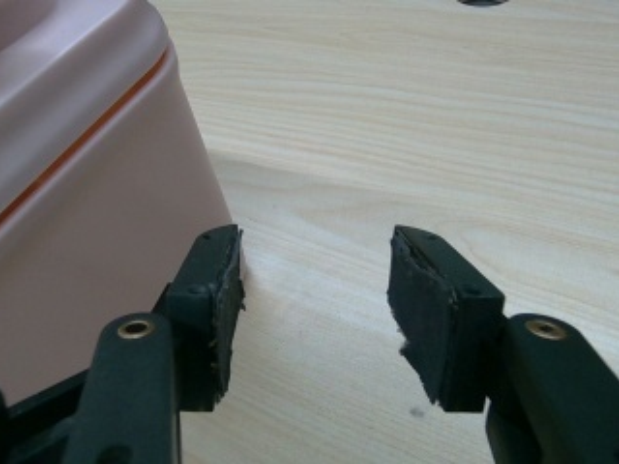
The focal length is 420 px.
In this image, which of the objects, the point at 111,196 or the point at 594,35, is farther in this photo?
the point at 594,35

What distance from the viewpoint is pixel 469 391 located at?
0.256 ft

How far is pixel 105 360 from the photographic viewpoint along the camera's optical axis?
0.060 meters

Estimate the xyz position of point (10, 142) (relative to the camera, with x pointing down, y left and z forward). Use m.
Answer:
(-0.020, 0.068, 0.090)

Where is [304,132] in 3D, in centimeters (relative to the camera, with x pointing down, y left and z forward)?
(-6.8, 0.4, 28.8)

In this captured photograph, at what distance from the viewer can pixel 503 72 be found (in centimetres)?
30.3

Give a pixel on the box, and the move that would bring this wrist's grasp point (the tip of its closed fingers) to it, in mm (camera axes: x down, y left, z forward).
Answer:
(16, 240), offset (-4, 68, -21)

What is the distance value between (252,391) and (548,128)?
232 millimetres

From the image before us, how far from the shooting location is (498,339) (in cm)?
7.5

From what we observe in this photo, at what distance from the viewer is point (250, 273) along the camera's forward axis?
226mm

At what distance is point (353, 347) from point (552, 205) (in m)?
0.133

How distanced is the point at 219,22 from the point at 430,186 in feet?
0.893

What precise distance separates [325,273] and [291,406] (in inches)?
2.70

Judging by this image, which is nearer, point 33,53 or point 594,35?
point 33,53

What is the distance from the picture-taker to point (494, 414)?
0.074 meters

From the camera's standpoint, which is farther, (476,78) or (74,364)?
(476,78)

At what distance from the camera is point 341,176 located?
0.855ft

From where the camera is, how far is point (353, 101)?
302 millimetres
